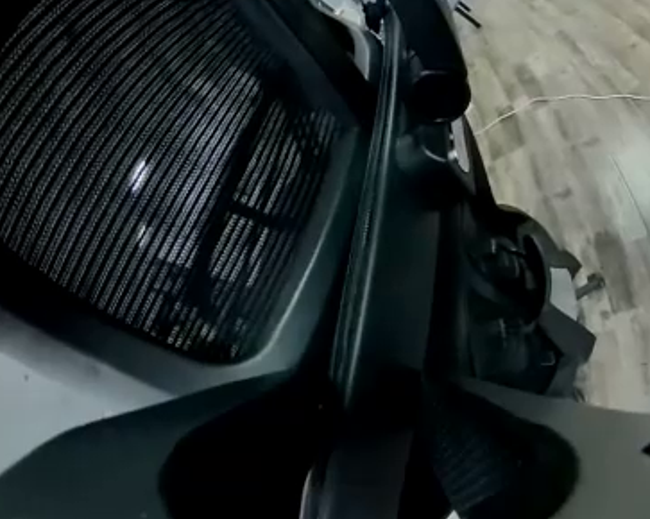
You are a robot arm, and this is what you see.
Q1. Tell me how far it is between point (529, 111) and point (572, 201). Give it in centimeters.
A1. Roughly 55.8 cm in a straight line.

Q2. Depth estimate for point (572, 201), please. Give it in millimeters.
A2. That's 734 mm.

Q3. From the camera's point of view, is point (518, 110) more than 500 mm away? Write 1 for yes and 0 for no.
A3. 1

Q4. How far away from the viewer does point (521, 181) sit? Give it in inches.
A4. It's roughly 37.0 in from the lens.

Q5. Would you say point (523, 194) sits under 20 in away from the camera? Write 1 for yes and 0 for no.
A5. 0

